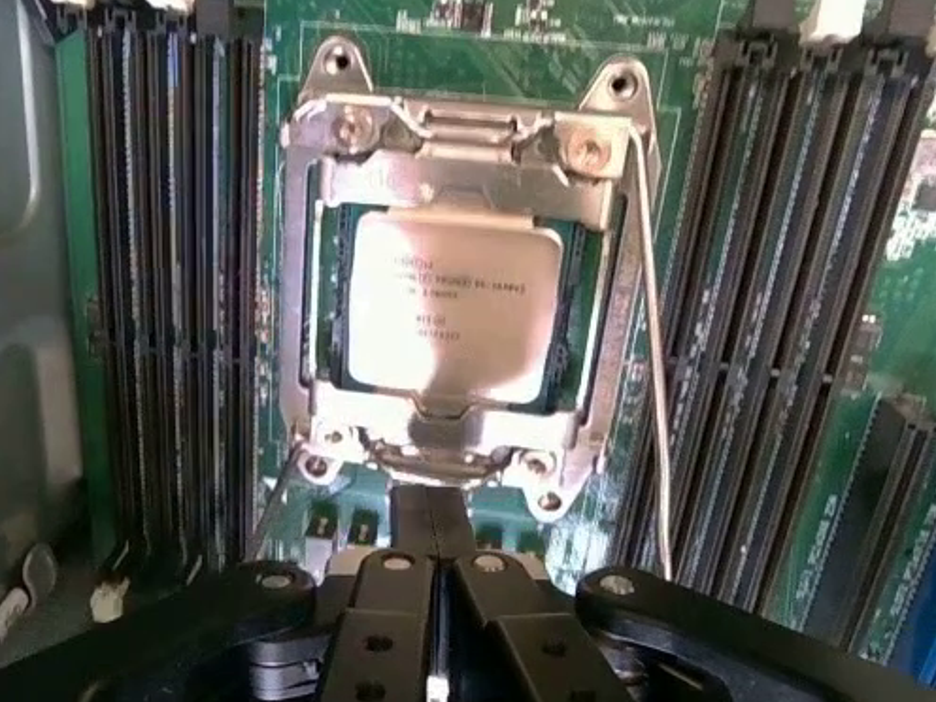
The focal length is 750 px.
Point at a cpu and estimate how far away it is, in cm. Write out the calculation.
Pixel: (446, 306)
Endpoints: (347, 294), (555, 318)
Span in the image = sqrt((555 - 347)^2 + (318 - 294)^2) = 209 px
Real span: about 4.4 cm
Distance from the camera = focal length * real span / span in the image = 750 * 4.4 / 209 = 15.8 cm
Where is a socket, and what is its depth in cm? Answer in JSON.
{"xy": [310, 329], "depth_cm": 16.9}
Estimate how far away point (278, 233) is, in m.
0.17
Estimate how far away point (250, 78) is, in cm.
15.3
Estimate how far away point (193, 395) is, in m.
0.18
